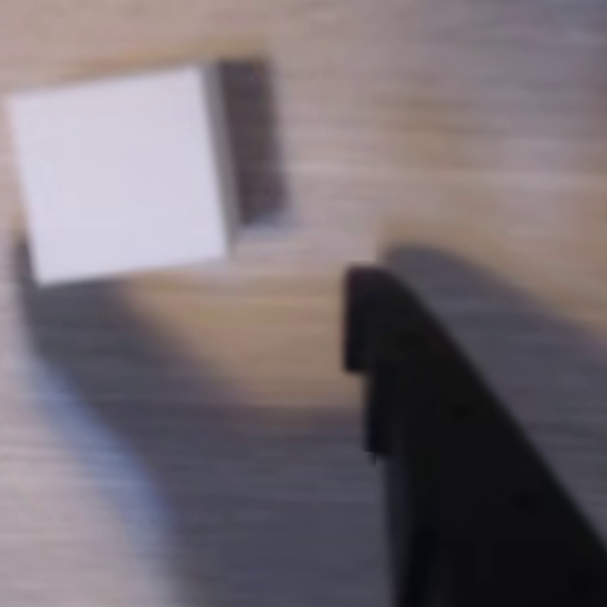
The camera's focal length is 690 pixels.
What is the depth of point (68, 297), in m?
0.141
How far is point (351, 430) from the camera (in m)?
0.138
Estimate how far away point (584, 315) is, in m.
0.135
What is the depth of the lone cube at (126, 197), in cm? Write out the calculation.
True size: about 3.3 cm
Endpoints: (109, 79), (138, 272)
Size in pixels = sqrt((138 - 109)^2 + (272 - 79)^2) = 195 px
Depth = focal length * true size / size in pixels = 690 * 3.3 / 195 = 11.7 cm
